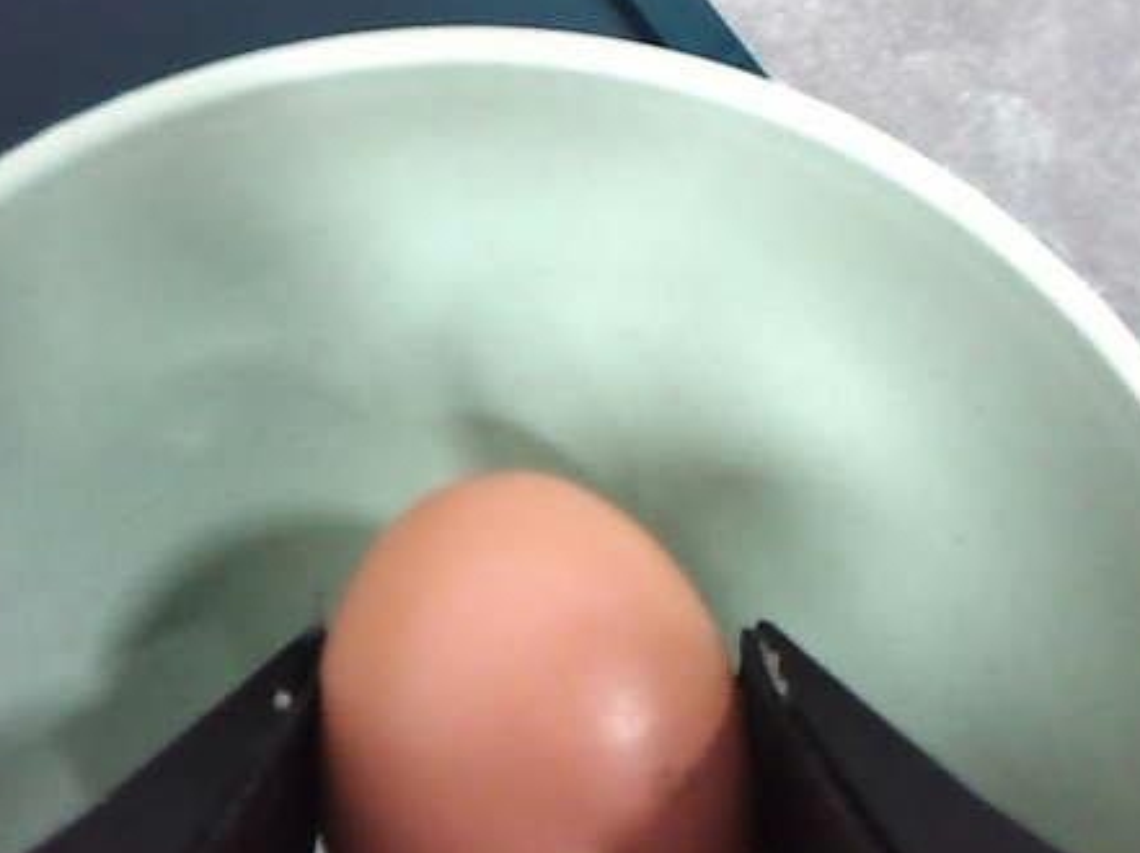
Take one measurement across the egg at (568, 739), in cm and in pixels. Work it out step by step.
Actual span ≈ 3.9 cm
Edges: (323, 747), (742, 734)
Span in the image = √((742 - 323)² + (747 - 734)²) = 419 px
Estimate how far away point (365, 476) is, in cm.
14.5
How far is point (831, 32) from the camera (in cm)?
18.3
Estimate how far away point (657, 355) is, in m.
0.132
